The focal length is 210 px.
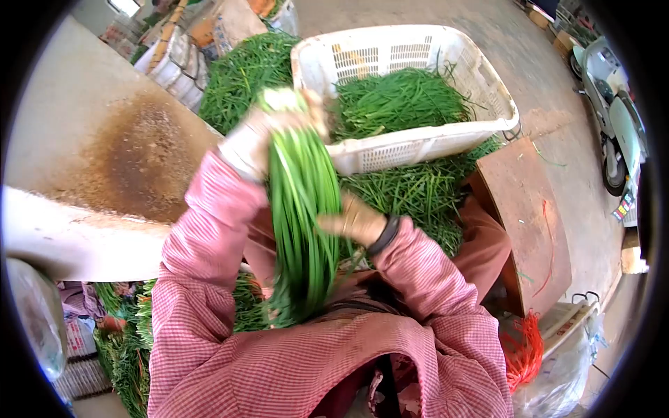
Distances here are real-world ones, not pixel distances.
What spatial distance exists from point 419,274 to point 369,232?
0.311ft

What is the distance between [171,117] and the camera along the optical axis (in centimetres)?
38.9

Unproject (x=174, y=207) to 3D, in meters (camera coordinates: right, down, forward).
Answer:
(-0.292, -0.007, 0.328)

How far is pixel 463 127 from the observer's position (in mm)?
438

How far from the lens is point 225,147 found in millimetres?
193

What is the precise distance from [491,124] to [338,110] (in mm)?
647

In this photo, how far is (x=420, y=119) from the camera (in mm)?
706

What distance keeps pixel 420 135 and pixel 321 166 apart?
353 millimetres

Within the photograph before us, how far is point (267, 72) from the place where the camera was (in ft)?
2.017

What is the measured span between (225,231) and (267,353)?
144 millimetres

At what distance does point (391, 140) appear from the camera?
47.6 centimetres

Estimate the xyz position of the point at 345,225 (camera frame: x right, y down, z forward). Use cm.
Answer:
(2.1, 1.8, 26.0)

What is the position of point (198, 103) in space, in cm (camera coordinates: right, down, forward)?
(-51.1, -42.3, 64.8)

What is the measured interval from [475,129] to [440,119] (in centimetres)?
30.9

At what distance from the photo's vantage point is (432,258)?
0.280m

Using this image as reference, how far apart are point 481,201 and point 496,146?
0.440 metres

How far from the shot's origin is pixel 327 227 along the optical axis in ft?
0.823

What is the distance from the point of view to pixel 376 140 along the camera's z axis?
18.74 inches
